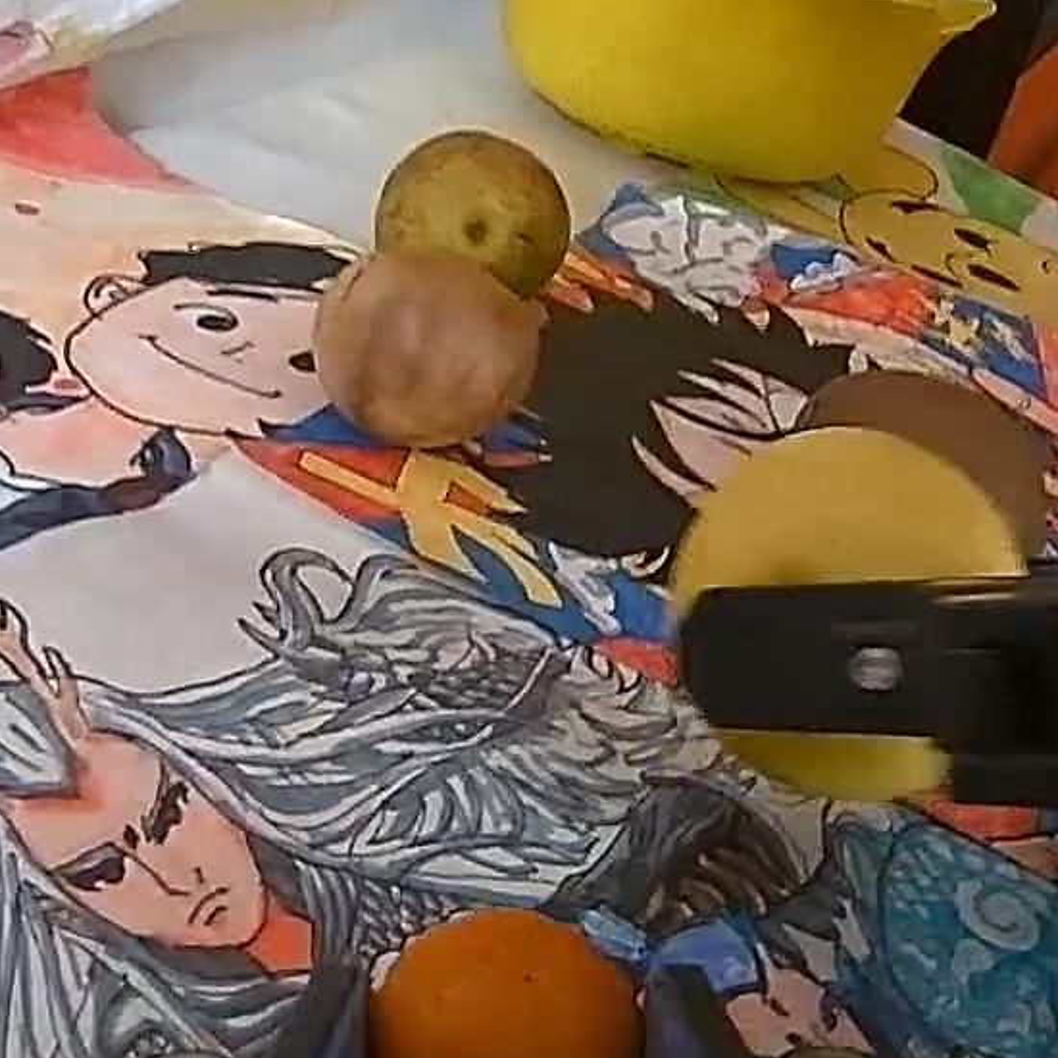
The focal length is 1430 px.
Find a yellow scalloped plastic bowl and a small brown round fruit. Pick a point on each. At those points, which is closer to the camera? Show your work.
Yellow scalloped plastic bowl: at (722, 64), depth ~ 48.9 cm
Small brown round fruit: at (422, 343), depth ~ 29.5 cm
Depths: 29.5 < 48.9
Closer: small brown round fruit
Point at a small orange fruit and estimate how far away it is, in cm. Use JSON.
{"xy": [508, 1037], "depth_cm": 14.0}
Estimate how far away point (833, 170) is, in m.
0.55
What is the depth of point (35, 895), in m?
0.18
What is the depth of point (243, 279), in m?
0.37
